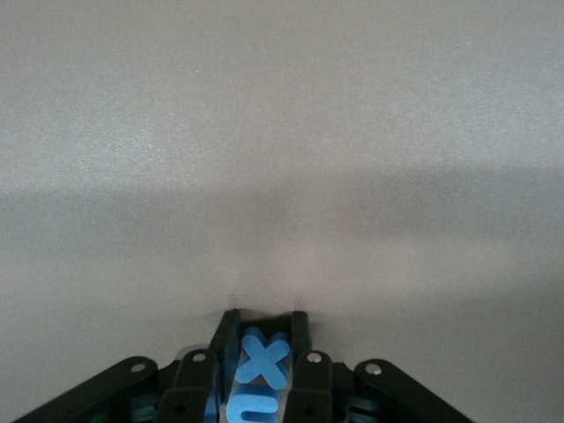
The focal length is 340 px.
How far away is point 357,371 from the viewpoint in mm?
110

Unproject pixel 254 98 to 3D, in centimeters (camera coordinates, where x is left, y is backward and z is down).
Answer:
(1.3, -14.5, -5.0)

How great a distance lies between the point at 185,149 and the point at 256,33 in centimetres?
5.7

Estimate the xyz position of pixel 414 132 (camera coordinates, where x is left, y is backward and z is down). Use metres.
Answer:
(-0.055, -0.143, -0.035)

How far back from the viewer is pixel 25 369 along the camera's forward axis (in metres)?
0.168

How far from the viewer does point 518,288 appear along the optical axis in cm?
14.8

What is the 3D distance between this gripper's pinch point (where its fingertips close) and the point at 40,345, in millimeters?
109

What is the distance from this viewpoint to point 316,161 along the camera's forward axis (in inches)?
5.79

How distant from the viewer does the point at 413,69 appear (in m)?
0.140

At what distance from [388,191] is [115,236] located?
125 millimetres

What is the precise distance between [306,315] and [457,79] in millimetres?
119

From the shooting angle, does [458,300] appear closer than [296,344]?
No

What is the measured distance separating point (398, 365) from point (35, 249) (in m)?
0.178

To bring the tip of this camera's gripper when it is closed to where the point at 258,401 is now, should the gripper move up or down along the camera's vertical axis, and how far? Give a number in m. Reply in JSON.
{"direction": "down", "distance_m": 0.022}

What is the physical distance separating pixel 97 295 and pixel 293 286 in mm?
93

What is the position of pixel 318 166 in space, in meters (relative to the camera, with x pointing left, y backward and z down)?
(-0.015, -0.147, -0.021)

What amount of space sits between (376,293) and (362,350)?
2.8 cm

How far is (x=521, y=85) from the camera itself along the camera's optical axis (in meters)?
0.138

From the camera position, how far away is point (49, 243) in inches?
6.26

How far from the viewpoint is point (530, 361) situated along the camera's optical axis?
15.2cm

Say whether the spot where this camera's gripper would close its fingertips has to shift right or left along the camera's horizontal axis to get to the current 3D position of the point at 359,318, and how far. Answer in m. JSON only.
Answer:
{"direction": "right", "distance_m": 0.044}

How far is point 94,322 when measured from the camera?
16.3cm

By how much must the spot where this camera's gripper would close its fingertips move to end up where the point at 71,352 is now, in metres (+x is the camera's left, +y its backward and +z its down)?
(0.094, -0.001, 0.005)

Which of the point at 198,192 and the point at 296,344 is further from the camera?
the point at 198,192
